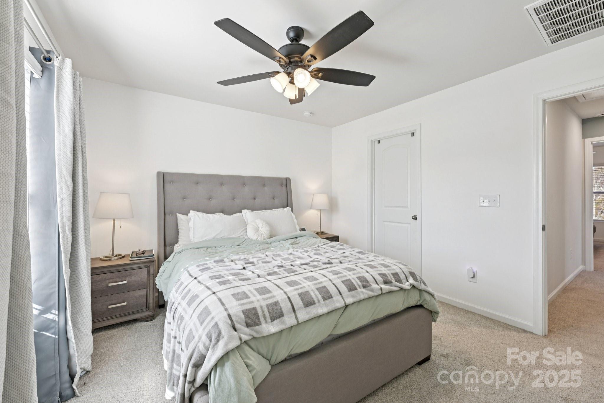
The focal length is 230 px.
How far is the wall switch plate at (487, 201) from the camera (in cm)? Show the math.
Opposite edges: (479, 201), (499, 201)
Actual size ≈ 20.4 cm
Size in the image = 499 - 479 = 20 px
Distance from the camera = focal length · actual size / size in the image = 230 · 20.4 / 20 = 234.6 cm
